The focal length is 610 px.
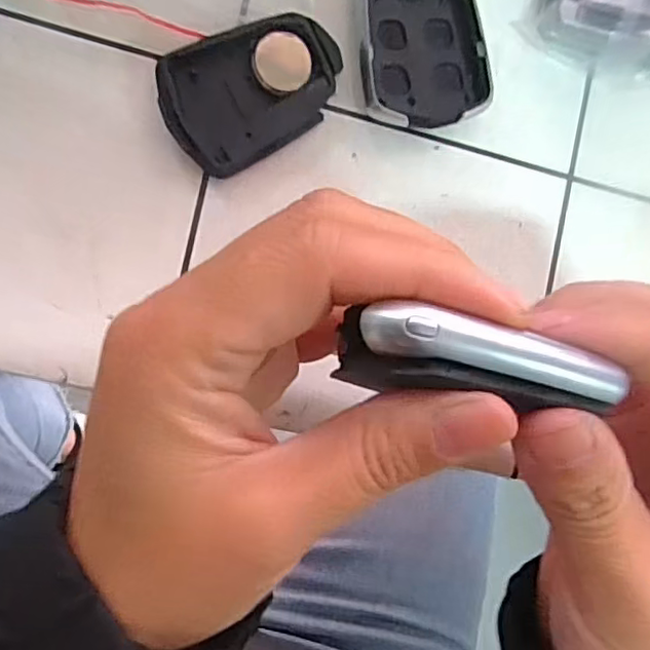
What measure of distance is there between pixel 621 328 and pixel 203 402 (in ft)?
0.27

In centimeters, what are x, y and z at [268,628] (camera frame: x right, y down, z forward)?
(-3.5, 19.1, 37.4)

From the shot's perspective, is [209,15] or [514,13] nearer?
[209,15]

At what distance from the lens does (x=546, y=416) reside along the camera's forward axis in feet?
0.39

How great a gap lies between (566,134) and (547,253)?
0.04 meters

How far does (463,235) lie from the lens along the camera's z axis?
20.9 cm

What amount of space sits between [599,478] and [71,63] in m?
0.18

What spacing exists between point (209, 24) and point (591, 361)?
0.502ft

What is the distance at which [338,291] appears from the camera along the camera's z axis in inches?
4.37

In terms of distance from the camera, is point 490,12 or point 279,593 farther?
point 279,593

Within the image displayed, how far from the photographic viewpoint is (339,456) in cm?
11.5

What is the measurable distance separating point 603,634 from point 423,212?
13.0 cm

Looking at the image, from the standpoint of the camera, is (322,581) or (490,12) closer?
(490,12)

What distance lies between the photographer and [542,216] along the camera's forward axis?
0.21m

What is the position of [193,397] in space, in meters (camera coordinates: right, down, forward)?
(-0.024, 0.013, 0.111)

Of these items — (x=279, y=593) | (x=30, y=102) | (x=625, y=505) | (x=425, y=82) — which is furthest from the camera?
(x=279, y=593)

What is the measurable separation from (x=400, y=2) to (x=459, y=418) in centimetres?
15.3

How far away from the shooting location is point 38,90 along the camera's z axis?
0.18m

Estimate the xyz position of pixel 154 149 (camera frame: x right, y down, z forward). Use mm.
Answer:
(-53, -54, 187)

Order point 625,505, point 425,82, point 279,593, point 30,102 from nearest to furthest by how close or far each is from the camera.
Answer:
point 625,505 < point 30,102 < point 425,82 < point 279,593

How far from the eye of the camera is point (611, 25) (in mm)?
207

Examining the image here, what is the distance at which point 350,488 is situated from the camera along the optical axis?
115 millimetres

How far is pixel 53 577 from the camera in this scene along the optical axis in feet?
0.40
